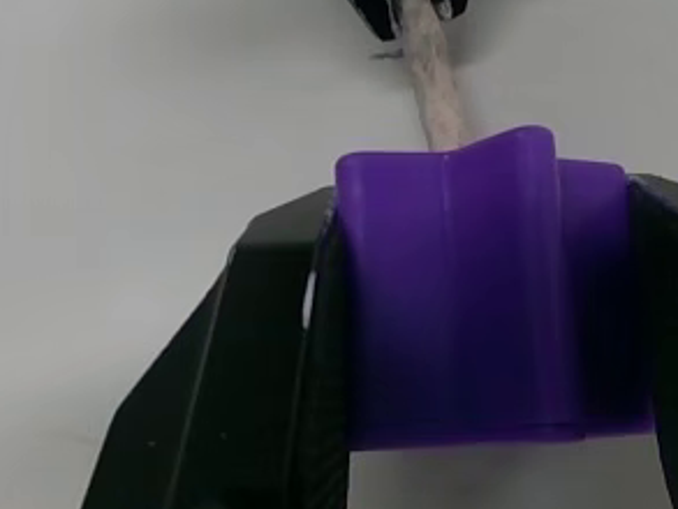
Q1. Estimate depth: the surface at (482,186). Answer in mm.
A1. approximately 85 mm

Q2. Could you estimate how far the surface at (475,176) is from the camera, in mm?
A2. approximately 85 mm

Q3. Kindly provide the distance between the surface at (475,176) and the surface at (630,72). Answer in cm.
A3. approximately 4.0 cm

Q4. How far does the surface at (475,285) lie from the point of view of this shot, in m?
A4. approximately 0.084 m

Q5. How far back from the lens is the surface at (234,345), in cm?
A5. approximately 7.0 cm

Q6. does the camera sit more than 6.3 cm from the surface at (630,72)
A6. yes

